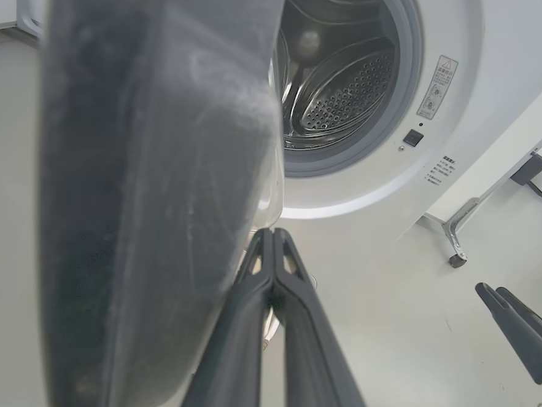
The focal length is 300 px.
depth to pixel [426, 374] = 77.0 cm
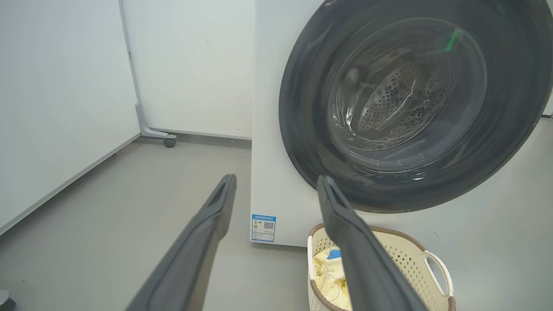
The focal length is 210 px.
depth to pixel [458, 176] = 45.0 cm
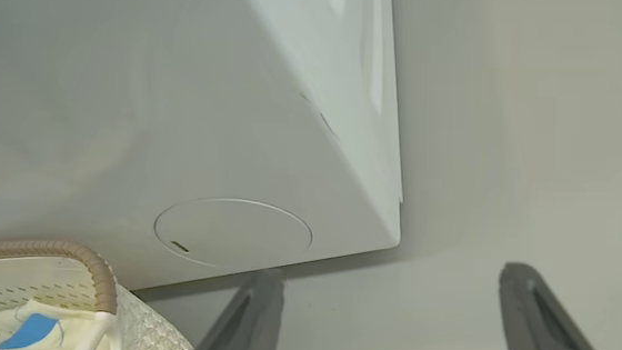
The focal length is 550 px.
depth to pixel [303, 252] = 44.6 cm
